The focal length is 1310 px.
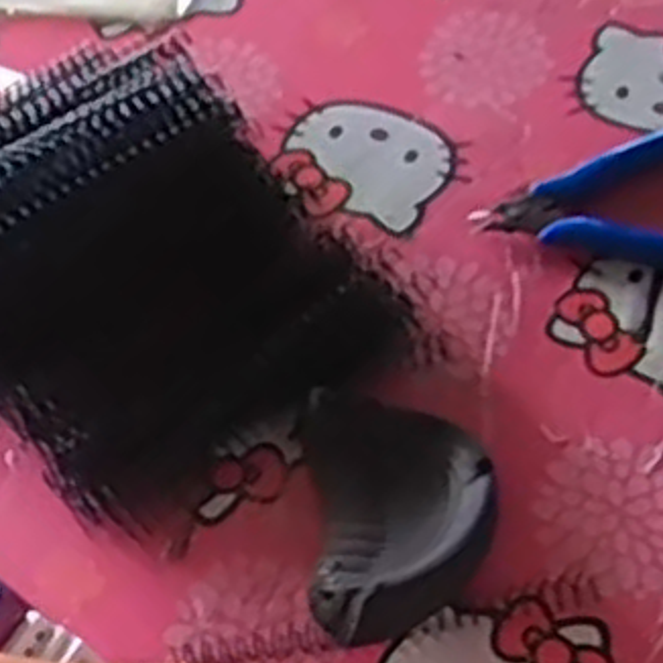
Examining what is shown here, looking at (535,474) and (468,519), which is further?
(535,474)

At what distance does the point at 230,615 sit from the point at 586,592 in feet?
0.42

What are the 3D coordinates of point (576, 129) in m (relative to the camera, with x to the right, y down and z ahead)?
(0.113, -0.093, 0.624)

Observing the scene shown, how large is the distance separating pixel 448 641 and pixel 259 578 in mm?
73

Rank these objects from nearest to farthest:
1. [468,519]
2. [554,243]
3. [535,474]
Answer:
[468,519], [535,474], [554,243]

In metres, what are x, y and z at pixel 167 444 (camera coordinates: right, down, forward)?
(-0.065, 0.045, 0.522)

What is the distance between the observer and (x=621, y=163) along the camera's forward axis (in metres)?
0.60

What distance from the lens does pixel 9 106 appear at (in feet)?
1.88

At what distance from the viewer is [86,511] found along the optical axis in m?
0.50

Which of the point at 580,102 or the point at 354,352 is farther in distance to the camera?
the point at 580,102

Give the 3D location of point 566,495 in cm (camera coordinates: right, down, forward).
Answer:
(8.9, 6.3, 50.1)

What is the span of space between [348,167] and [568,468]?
0.595 feet

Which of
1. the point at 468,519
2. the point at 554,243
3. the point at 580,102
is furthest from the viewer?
the point at 580,102

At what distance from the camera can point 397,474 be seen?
19.49 inches

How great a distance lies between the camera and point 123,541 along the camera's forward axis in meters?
0.49

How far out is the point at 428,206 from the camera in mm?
592

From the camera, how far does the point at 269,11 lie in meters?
0.67

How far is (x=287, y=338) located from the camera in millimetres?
536

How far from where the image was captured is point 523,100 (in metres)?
0.63

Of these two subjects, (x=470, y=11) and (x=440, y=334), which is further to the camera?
(x=470, y=11)

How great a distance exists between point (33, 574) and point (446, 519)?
0.513 ft

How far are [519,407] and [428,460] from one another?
49 mm

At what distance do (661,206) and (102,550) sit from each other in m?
0.28
